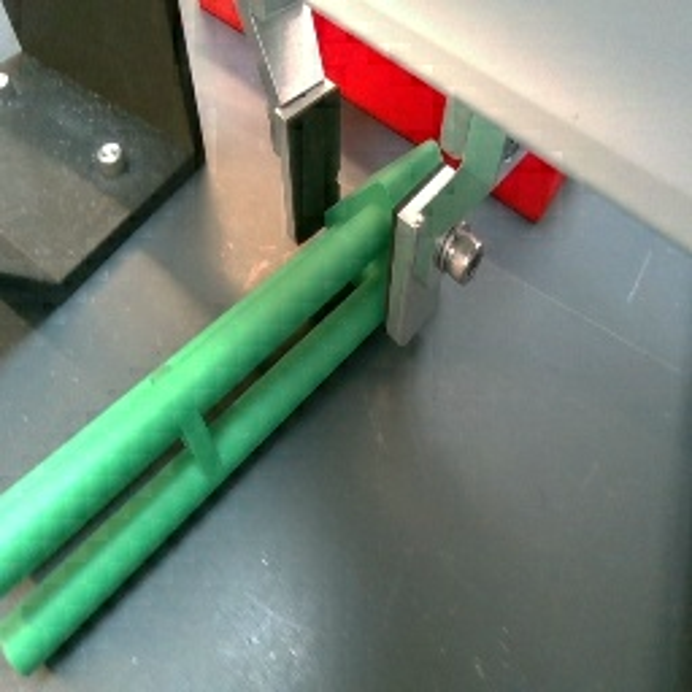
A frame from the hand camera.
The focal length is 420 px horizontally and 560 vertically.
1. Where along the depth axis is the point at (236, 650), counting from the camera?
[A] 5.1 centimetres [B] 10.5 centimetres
B
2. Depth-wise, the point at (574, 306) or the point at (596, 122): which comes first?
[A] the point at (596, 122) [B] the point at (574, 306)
A
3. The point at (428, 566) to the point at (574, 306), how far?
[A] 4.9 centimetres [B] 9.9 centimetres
B
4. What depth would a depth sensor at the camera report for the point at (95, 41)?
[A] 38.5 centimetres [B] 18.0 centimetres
B
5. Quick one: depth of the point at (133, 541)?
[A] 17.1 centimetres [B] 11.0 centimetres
B
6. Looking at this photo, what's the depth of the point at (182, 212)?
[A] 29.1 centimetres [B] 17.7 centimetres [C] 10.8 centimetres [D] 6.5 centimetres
B
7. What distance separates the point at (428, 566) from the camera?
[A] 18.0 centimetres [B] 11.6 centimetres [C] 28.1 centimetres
B
